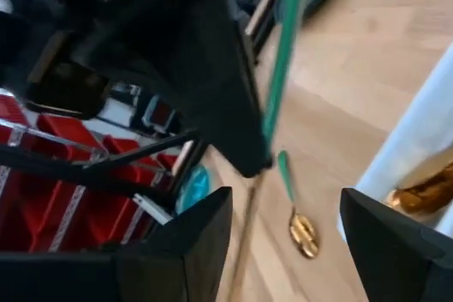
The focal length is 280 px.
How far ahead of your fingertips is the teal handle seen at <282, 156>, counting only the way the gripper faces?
0.293 meters
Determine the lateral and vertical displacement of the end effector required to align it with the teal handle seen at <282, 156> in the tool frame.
right by 0.020 meters, down by 0.102 meters
